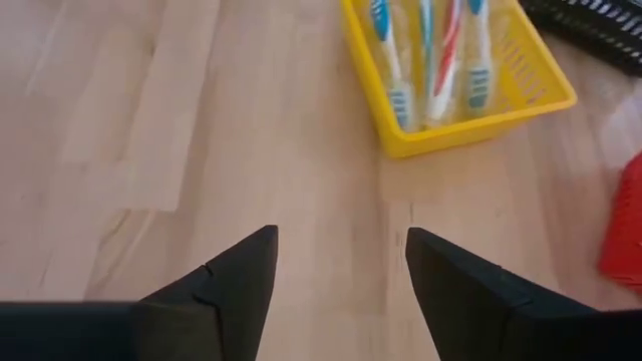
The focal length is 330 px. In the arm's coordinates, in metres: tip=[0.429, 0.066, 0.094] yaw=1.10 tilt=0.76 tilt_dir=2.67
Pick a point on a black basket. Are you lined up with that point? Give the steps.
Black basket: at (598, 24)
Going straight down, the gripper lands at: (335, 276)
Offset right in the picture ≈ 0.205 m
Offset up in the picture ≈ 0.183 m
Picture right, in the arm's axes = (cos(yaw), sin(yaw)) = (cos(1.10), sin(1.10)) = (0.454, 0.891)
Picture up, in the arm's axes = (-sin(yaw), cos(yaw)) = (-0.891, 0.454)
Move = offset right × picture right + offset up × picture up = 0.205 × (0.454, 0.891) + 0.183 × (-0.891, 0.454) = (-0.070, 0.266) m
New position = tip + move = (0.429, 0.066) + (-0.070, 0.266) = (0.359, 0.332) m
Distance to move = √((-0.070)² + 0.266²) = 0.275 m
Lined up (within 0.02 m)? 0.275 ≥ 0.02, so no
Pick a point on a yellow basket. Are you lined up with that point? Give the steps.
Yellow basket: at (536, 91)
Going straight down, the gripper lands at: (335, 276)
Offset right in the picture ≈ 0.126 m
Offset up in the picture ≈ 0.106 m
Picture right, in the arm's axes = (cos(yaw), sin(yaw)) = (cos(1.10), sin(1.10)) = (0.454, 0.891)
Picture up, in the arm's axes = (-sin(yaw), cos(yaw)) = (-0.891, 0.454)
Move = offset right × picture right + offset up × picture up = 0.126 × (0.454, 0.891) + 0.106 × (-0.891, 0.454) = (-0.037, 0.160) m
New position = tip + move = (0.429, 0.066) + (-0.037, 0.160) = (0.392, 0.226) m
Distance to move = √((-0.037)² + 0.160²) = 0.164 m
Lined up (within 0.02 m)? 0.164 ≥ 0.02, so no
